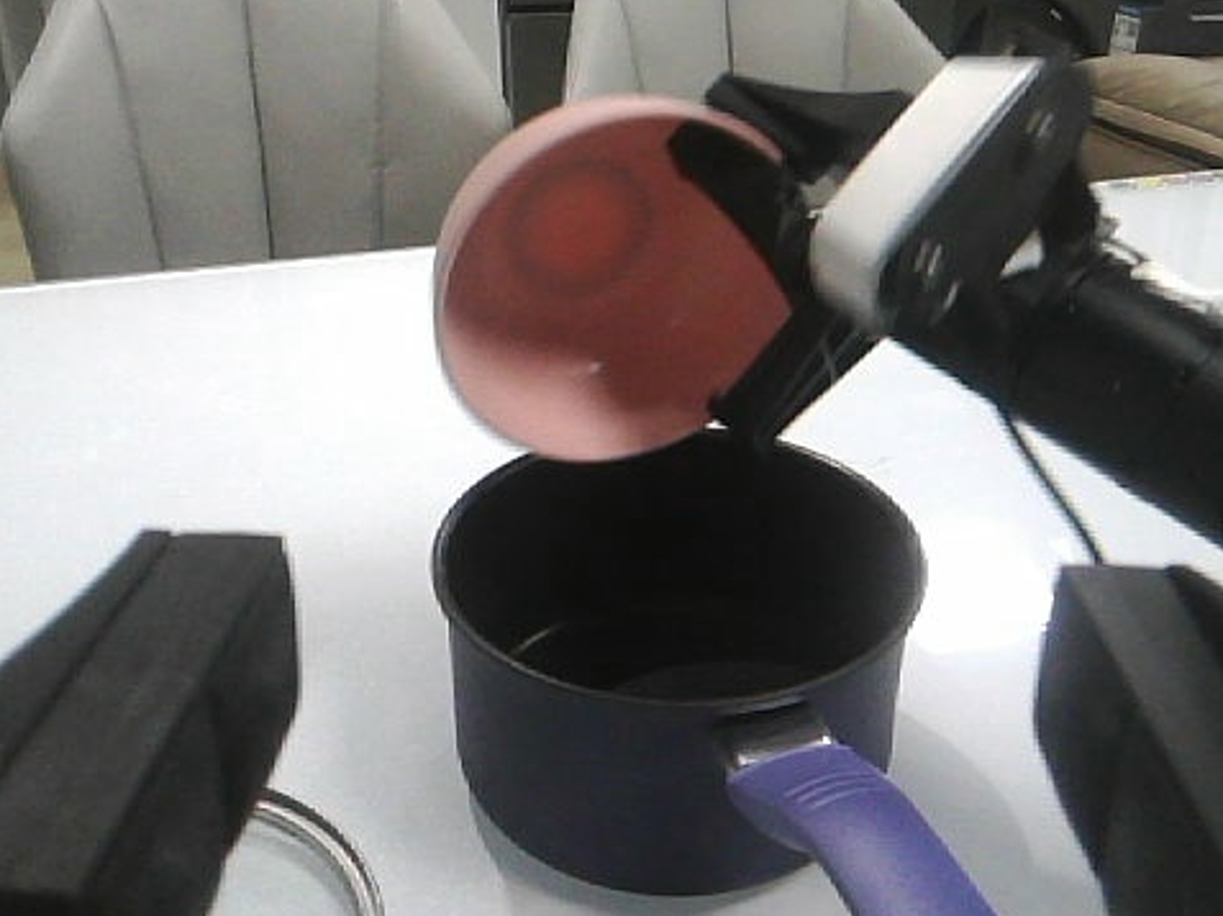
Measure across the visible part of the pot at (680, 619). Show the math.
Actual span ≈ 13.9 cm
Edge pixels: (492, 821), (892, 700)
Apparent span = sqrt((892 - 492)^2 + (821 - 700)^2) = 418 px
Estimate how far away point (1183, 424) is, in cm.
32.9
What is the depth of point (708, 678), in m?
0.501
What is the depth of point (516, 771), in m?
0.402
